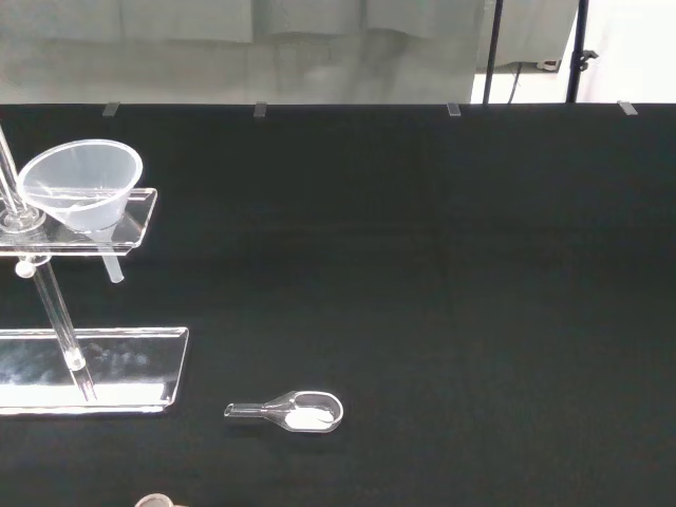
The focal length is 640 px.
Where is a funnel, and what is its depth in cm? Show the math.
Position in the image: (80, 182)
Edges: (58, 220), (98, 139)
Apparent size = √((98 - 58)² + (220 - 139)²) = 90 px
Actual size ≈ 7.2 cm
Depth = focal length × actual size / apparent size = 640 × 7.2 / 90 = 51.2 cm
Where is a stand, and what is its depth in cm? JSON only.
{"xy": [59, 370], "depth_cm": 62.7}
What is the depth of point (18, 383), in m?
0.615
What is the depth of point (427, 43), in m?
1.389
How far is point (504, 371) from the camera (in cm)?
63.8
